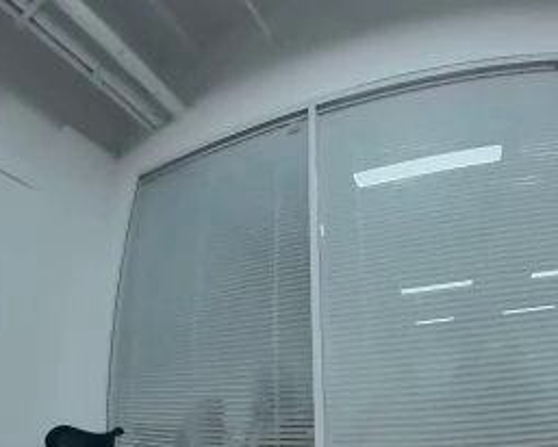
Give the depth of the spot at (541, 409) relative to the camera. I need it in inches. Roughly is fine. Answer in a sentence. Measured from the camera, the spot at (541, 409) is 24 in away.
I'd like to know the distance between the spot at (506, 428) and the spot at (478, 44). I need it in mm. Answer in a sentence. Taking depth into account, the spot at (506, 428) and the spot at (478, 44) are 1595 mm apart.
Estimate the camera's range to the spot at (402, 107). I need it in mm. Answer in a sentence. The distance from the camera to the spot at (402, 107) is 1338 mm.
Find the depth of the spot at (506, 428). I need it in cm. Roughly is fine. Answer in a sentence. Along the camera's viewing axis, the spot at (506, 428) is 62 cm out.
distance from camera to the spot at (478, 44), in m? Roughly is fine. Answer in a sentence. The camera sees the spot at (478, 44) at a depth of 1.33 m.
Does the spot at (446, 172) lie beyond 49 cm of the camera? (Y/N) Y
